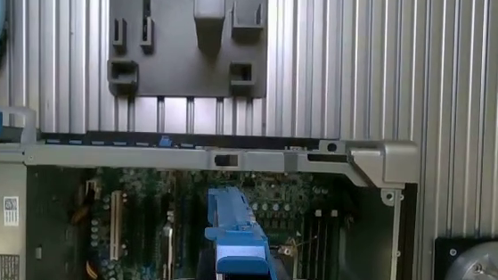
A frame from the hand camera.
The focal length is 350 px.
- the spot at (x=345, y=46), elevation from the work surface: 0.0 inches.
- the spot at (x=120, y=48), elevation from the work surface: 0.6 inches.
